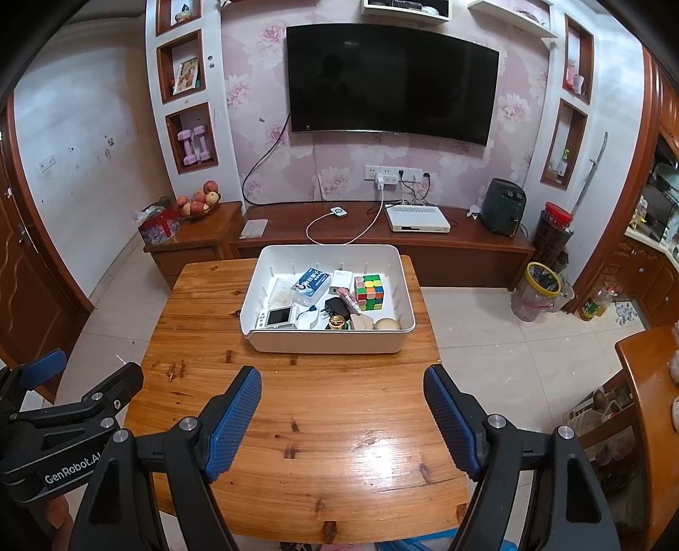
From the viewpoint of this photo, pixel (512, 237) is 128.3 cm away.
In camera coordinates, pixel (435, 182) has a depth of 136.3 cm.
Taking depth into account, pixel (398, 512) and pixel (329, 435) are 17.1 cm apart.
